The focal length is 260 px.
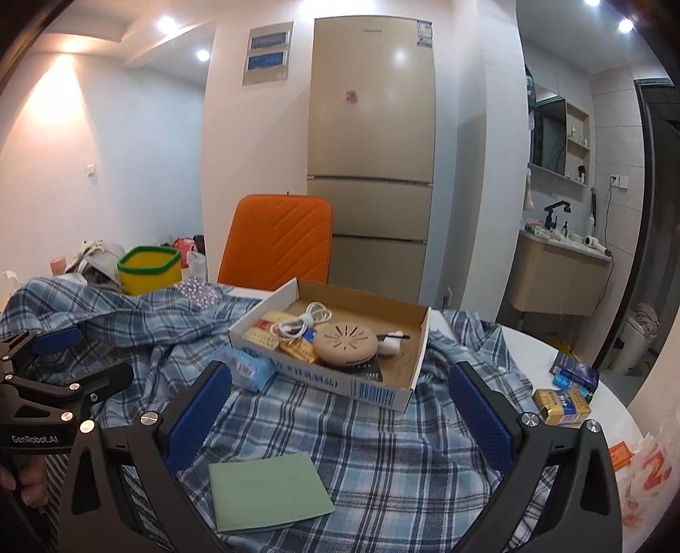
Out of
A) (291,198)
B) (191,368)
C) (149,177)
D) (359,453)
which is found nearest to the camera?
(359,453)

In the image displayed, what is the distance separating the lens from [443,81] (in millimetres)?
1126

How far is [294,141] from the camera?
1.392 metres

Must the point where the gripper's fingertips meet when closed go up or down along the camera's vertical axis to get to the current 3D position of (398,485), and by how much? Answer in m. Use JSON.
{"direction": "down", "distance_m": 0.136}

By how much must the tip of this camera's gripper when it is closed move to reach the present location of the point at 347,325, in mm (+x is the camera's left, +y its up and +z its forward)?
(-9, -15, 218)

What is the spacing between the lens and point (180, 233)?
2.866 metres

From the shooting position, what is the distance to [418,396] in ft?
0.911

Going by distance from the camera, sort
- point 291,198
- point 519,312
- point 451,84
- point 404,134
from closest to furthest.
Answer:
point 291,198, point 404,134, point 451,84, point 519,312

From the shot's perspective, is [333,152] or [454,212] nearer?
[333,152]

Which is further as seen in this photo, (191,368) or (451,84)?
(451,84)

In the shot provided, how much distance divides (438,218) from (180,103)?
10.613 ft

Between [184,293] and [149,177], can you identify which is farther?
[149,177]

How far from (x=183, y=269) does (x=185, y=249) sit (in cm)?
22.4

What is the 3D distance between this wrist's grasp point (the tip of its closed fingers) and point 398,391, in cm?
14.6

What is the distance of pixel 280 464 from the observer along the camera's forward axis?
0.620 feet

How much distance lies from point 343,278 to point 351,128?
0.644m

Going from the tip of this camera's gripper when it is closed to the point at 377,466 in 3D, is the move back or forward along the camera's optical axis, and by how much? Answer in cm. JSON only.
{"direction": "forward", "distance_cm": 6.7}

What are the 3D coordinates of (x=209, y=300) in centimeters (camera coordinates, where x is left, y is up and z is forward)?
(24.3, -2.5, 44.3)

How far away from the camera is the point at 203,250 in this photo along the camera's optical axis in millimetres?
2645

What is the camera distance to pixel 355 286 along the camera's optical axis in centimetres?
115.9

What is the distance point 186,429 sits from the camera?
64 millimetres

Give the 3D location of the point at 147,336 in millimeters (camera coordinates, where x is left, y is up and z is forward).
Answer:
(262, -67, 281)

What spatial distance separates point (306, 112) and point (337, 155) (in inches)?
26.16

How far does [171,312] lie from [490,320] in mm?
1376

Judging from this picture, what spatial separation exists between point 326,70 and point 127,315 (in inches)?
43.00

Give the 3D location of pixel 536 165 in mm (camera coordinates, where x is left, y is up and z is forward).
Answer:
(-1220, 756, 1148)

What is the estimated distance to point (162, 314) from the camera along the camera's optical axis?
1.100 ft
